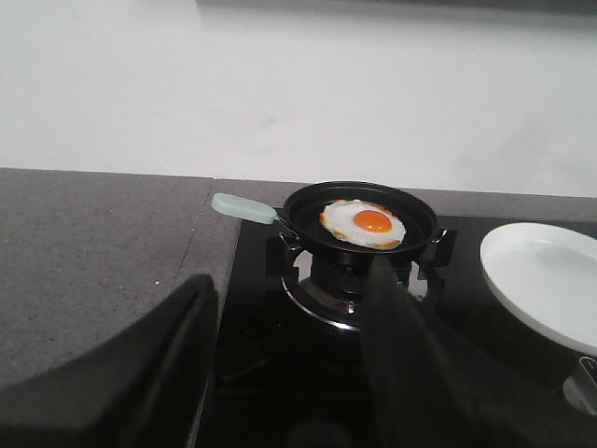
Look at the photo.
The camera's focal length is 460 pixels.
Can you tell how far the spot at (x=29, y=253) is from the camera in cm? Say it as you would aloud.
Fifty-four centimetres
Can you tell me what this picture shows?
A fried egg sits in a black pan with a pale green handle, raised over a black cooktop, with a white plate off to the right.
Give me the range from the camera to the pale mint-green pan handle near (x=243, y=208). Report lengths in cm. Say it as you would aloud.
Forty-three centimetres
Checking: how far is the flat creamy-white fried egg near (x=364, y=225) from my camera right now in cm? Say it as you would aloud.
Forty-eight centimetres
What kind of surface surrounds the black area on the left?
It is a grey, speckled countertop.
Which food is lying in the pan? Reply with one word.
Egg
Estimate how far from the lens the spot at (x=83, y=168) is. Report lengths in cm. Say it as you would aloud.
Seventy-five centimetres
